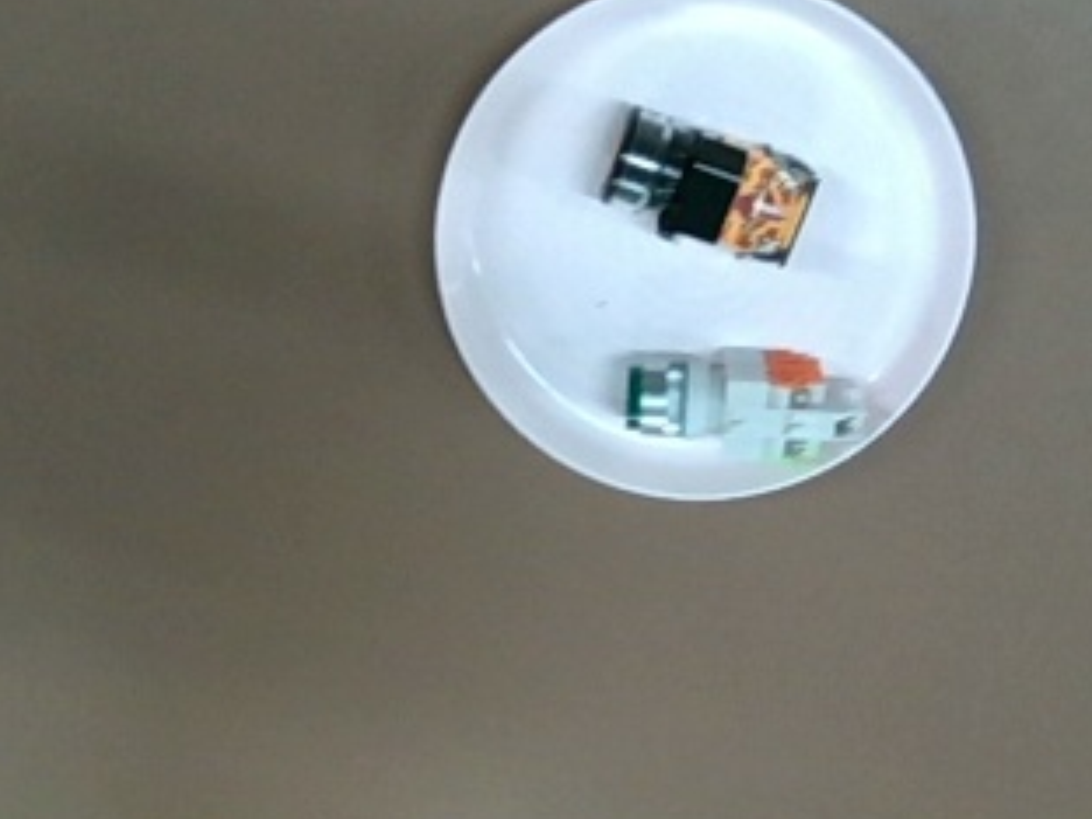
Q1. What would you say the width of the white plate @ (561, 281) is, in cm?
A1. approximately 18.4 cm

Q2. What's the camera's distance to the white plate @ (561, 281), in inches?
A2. approximately 19.1 in

